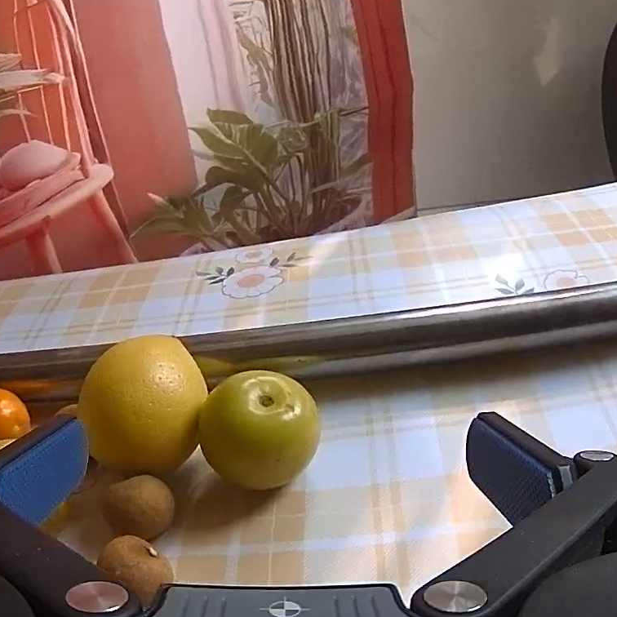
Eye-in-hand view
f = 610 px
> Quick check: width of the green apple @ column 257, row 425 in centimeters? Roughly is fine. Return JSON.
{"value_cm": 5}
> what is distance of the green apple @ column 257, row 425 to the camera
Report lengths in centimeters. Roughly is fine. Return JSON.
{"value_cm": 22}
> Depth estimate for the yellow-green fruit @ column 144, row 392, please. Report lengths in centimeters. Roughly is fine. Return JSON.
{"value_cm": 23}
